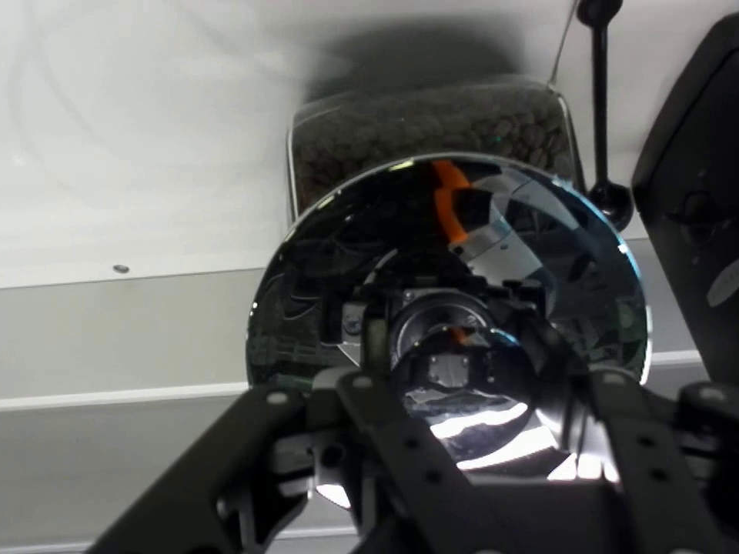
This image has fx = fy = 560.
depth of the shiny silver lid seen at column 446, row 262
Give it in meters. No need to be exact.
0.18
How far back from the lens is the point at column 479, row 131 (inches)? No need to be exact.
10
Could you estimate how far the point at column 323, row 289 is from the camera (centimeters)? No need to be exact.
18
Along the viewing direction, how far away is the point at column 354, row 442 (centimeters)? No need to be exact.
11
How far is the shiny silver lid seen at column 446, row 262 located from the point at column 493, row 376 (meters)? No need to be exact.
0.04
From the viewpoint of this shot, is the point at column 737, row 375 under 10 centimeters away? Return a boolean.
False
